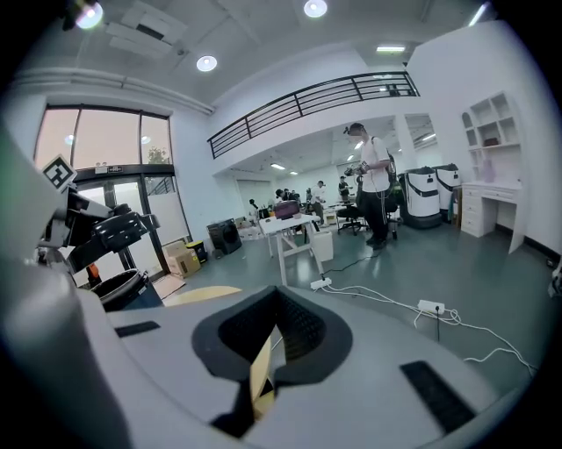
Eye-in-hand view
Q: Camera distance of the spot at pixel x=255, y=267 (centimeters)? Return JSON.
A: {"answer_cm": 218}
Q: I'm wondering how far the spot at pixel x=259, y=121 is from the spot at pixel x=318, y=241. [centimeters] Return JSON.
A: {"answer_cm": 349}
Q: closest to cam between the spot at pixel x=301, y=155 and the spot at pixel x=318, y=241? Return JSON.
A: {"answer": "spot at pixel x=318, y=241"}
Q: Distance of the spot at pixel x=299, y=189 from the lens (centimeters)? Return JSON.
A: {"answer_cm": 663}
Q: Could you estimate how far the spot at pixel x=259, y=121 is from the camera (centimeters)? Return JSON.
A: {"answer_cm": 311}
